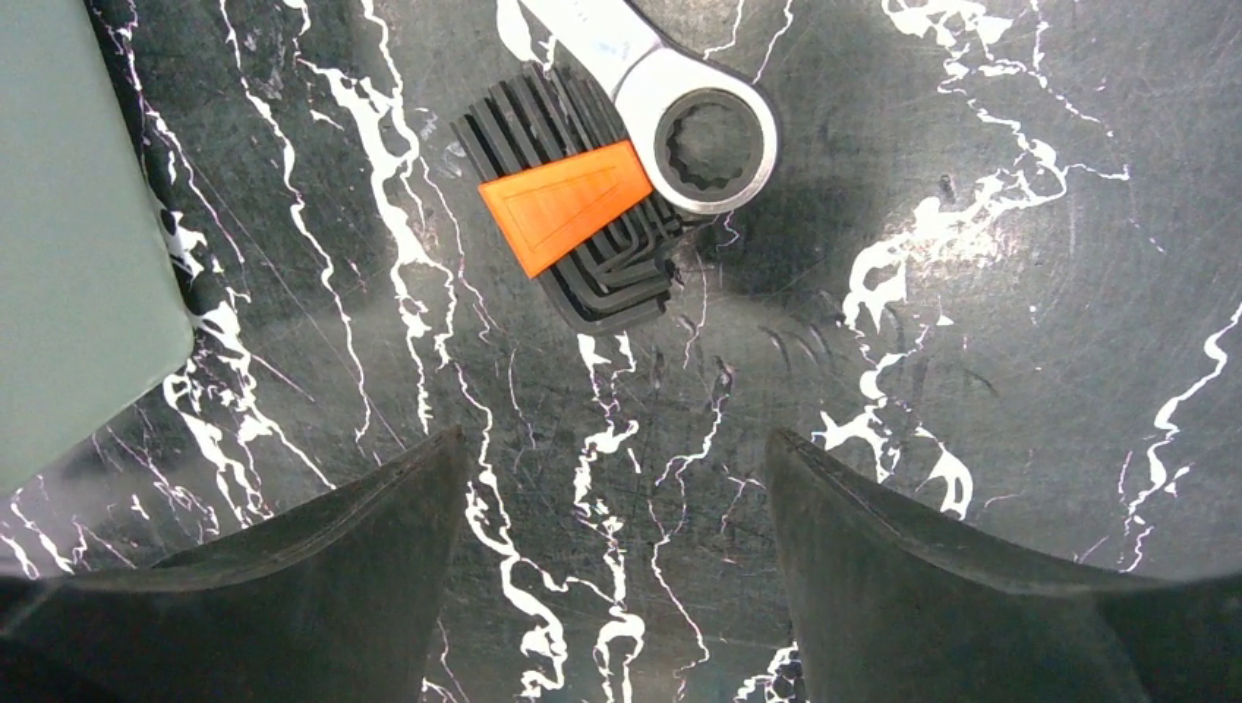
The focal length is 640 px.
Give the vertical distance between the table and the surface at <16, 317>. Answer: 6.7cm.
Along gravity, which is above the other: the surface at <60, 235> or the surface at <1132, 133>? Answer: The surface at <60, 235>.
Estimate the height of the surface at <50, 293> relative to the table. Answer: 5.5cm.
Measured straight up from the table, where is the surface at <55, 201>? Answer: 4.3cm.
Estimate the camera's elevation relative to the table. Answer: 18.2cm.
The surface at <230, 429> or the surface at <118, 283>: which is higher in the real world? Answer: The surface at <118, 283>.
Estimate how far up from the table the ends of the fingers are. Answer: 6.5cm.
